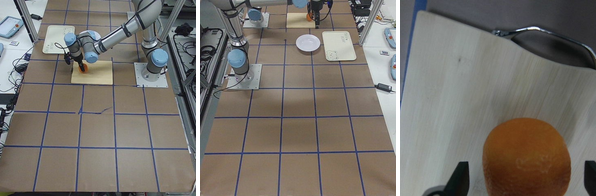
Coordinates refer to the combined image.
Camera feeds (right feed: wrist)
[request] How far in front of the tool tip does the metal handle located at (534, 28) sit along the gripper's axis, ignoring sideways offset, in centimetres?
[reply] About 0.7 cm along the axis.
